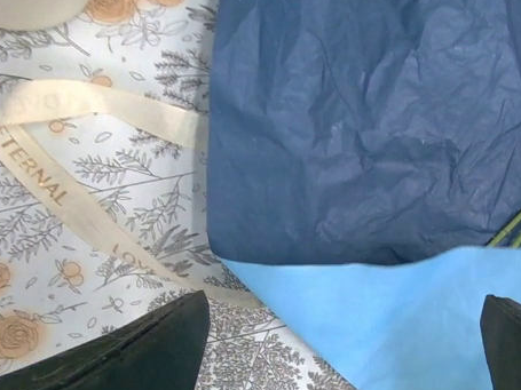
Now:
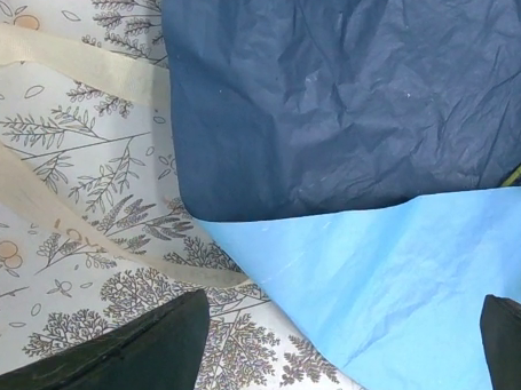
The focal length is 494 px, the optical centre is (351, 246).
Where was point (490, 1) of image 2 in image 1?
[495, 61]
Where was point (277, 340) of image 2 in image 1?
[302, 359]
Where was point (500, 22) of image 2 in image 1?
[504, 79]
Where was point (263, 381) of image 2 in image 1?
out of view
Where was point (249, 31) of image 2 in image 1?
[284, 87]
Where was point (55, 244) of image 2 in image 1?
[112, 265]
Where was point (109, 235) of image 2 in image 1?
[158, 259]
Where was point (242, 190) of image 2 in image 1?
[274, 222]
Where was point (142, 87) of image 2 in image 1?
[192, 133]
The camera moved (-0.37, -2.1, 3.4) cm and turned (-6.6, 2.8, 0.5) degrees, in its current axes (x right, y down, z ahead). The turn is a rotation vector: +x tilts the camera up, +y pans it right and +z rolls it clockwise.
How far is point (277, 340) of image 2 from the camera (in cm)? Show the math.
Match in image 1: (302, 359)
Lens distortion: small
Corrected for the turn = (302, 359) rotated by (6.6, -2.8, -0.5) degrees = (279, 301)
Shift in y = 301 - 340 = -39 px
Pixels from centre = 301 - 246 = 55 px
Depth = (focal length × move down - pixels from centre × move ahead) / shift = (494 × (-2.1) - 55 × 3.4) / (-39) = (-1037.4 - 187) / (-39) = -1224.4 / (-39) = 31.4 cm
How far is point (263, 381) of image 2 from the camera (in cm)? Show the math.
Match in image 1: out of view, so can't triangulate
Estimated depth ≈ 32.1 cm
